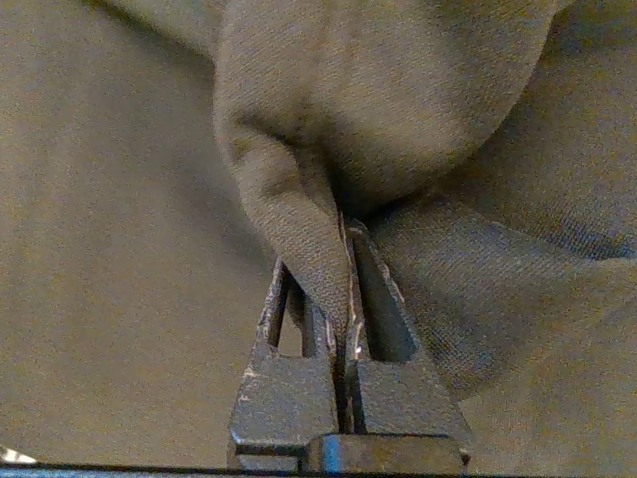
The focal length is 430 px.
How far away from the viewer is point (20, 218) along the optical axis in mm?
173

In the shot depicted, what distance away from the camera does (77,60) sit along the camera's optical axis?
17.2cm

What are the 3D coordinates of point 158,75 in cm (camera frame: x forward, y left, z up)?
(17.4, 6.7, 6.9)

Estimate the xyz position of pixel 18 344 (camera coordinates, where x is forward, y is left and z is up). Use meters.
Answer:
(0.175, 0.130, -0.046)

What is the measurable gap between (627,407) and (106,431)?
0.20m

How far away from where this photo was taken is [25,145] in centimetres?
17.2

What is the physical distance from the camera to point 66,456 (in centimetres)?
17.4

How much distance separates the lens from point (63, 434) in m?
0.18

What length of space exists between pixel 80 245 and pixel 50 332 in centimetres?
4.0

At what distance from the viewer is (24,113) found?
0.17 metres

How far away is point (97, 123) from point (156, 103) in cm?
2.7

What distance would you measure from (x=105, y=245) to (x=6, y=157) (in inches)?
2.24

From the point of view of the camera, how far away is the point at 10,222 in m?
0.17

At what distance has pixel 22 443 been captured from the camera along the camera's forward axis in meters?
0.18

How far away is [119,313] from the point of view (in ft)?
0.58

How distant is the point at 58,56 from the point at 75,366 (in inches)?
5.19

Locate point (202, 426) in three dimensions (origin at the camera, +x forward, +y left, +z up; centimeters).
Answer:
(17.7, 5.0, -8.0)

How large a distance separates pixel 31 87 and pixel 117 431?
15.0 cm
